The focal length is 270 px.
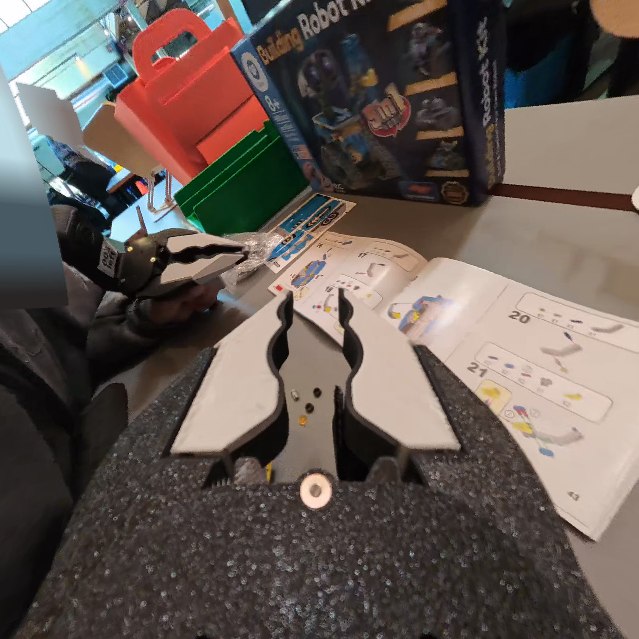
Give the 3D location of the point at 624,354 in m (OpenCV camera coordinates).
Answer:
(0.186, 0.021, 0.163)

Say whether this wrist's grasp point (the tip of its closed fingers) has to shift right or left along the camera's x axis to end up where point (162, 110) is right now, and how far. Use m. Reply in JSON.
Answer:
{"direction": "left", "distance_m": 0.310}

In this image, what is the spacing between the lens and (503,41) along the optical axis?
0.21 metres

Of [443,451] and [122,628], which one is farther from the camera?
[443,451]

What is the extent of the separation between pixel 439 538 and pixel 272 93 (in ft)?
1.60

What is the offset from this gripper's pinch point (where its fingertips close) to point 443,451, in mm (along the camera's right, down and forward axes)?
(30, 46, -90)

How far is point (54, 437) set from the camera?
0.33 metres

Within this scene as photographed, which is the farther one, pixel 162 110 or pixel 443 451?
pixel 162 110

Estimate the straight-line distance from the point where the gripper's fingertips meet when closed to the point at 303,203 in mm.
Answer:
414

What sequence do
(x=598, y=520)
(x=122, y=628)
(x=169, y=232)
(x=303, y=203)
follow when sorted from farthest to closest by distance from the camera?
(x=303, y=203)
(x=169, y=232)
(x=598, y=520)
(x=122, y=628)

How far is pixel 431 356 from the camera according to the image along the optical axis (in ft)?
0.29

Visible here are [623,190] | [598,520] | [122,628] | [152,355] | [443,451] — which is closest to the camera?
[122,628]

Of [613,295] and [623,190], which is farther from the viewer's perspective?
[623,190]

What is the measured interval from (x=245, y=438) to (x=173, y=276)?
0.30 meters

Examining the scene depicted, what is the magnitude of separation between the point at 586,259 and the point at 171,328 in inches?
20.09

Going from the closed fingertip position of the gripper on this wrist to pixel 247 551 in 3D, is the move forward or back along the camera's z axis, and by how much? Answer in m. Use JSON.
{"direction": "back", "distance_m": 0.108}

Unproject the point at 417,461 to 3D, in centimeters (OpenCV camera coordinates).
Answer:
(2.2, 3.2, 6.0)

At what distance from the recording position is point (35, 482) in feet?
0.85

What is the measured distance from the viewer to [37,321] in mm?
355

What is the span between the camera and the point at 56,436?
1.085 feet

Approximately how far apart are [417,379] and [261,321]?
6.1 cm

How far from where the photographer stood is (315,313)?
0.29 m

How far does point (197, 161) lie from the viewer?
60.5 cm

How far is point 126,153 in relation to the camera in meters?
0.99

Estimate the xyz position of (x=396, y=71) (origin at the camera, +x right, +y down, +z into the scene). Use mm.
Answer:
(68, -219, 237)

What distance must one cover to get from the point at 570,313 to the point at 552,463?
0.344 feet

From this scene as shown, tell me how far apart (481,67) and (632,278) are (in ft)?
0.64
